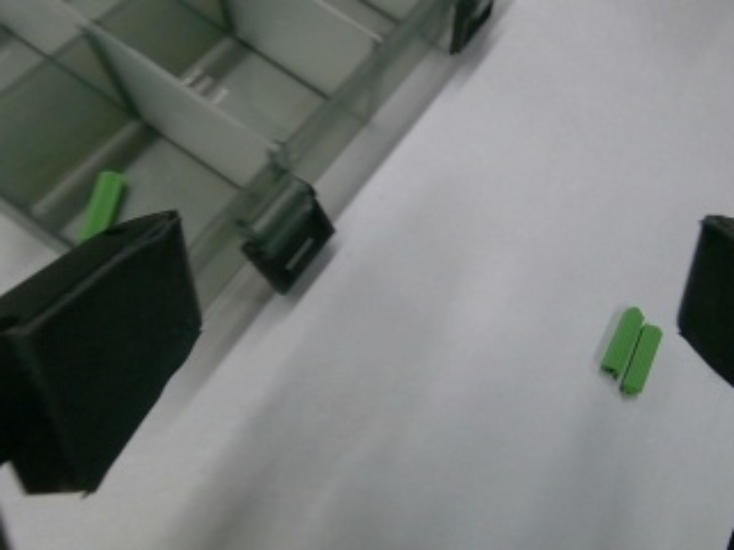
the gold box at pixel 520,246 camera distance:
Not in view.
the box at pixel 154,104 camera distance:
6.1 inches.
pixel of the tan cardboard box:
No tan cardboard box in view.
